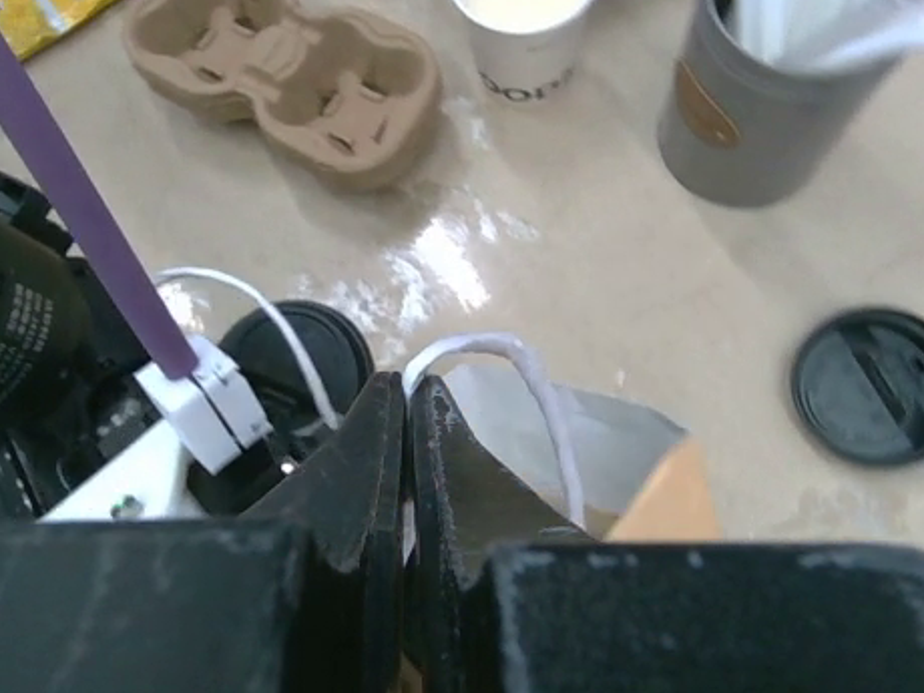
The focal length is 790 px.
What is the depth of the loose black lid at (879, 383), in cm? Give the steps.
True size ≈ 9.0 cm
Edges: (879, 308), (879, 465)
Size in pixels = 465 - 308 = 157 px
Distance from the camera = focal length · true size / size in pixels = 790 · 9.0 / 157 = 45.3 cm
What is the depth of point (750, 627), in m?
0.031
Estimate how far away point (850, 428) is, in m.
0.455
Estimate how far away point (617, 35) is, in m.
0.553
